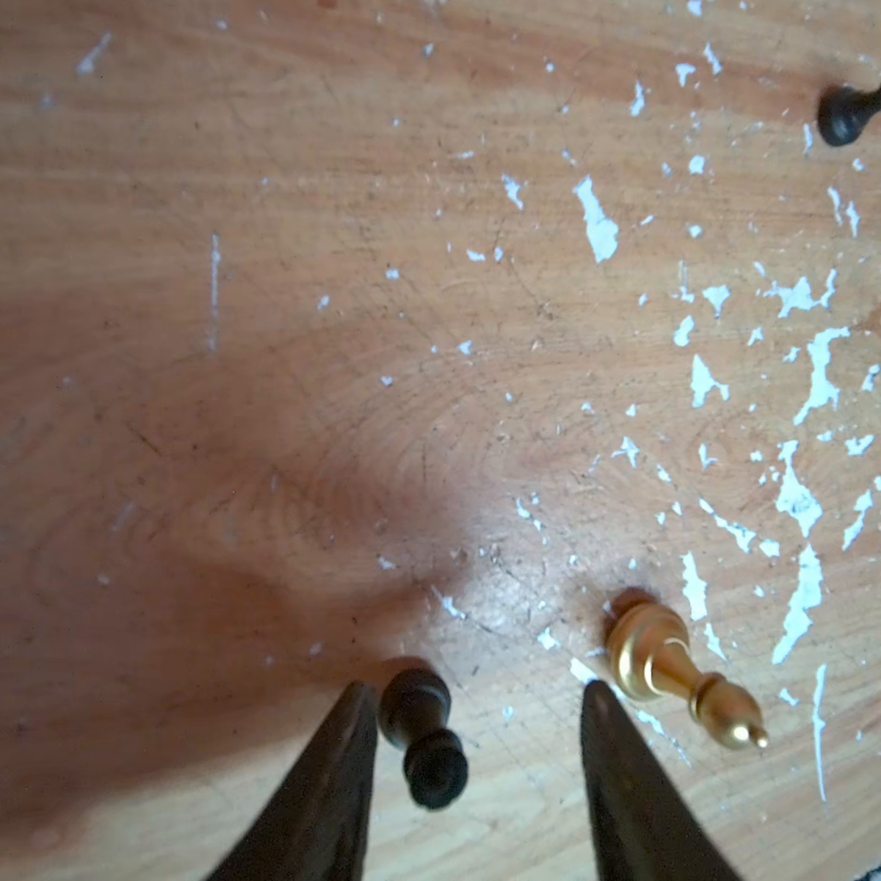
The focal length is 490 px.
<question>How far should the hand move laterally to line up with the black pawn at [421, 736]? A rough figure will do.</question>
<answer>left 1 cm</answer>
